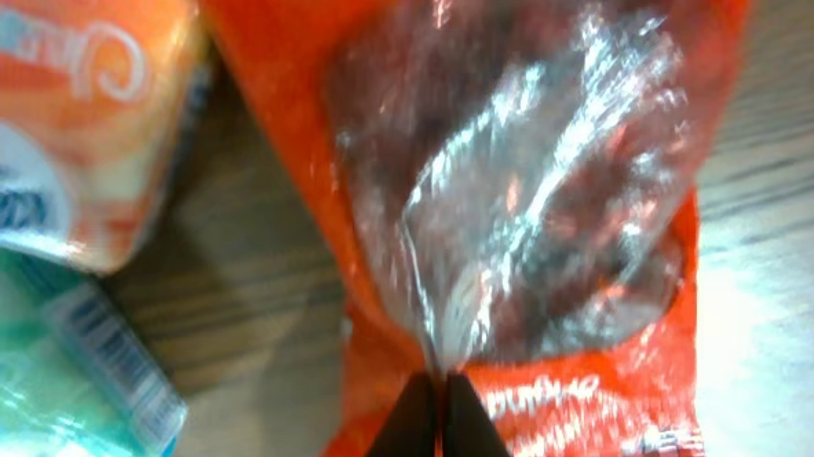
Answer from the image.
- Which way is the green packet from the hand, and how far along each of the hand's axes? Tell me briefly.
- 0.079m left, 0.009m down and 0.003m forward in the hand's frame.
